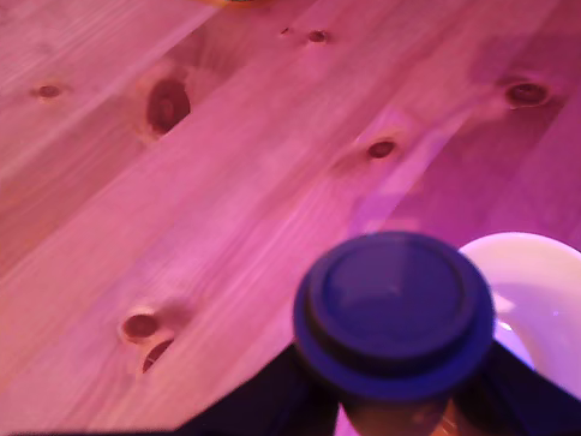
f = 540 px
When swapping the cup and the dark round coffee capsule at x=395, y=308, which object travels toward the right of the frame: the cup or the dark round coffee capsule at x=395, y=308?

the dark round coffee capsule

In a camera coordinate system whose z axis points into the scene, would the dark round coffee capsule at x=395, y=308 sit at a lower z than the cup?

yes

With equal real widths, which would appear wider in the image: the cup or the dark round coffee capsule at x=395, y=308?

the dark round coffee capsule

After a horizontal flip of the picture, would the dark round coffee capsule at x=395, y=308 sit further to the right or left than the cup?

right

